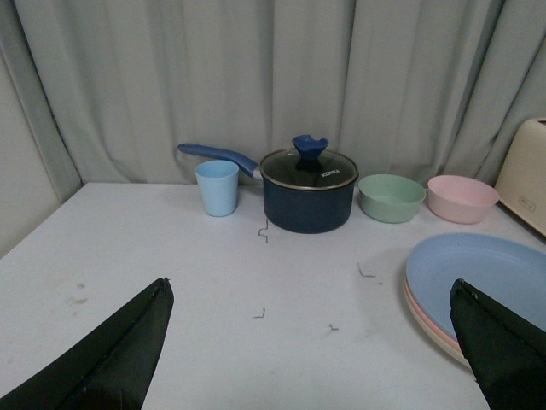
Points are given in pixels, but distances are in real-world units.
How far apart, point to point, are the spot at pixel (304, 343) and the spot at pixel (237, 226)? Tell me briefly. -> Somewhere around 10.3 inches.
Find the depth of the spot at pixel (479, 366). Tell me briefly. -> Its depth is about 3.4 inches.
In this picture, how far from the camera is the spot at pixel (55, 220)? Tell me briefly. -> Depth: 24.1 inches.
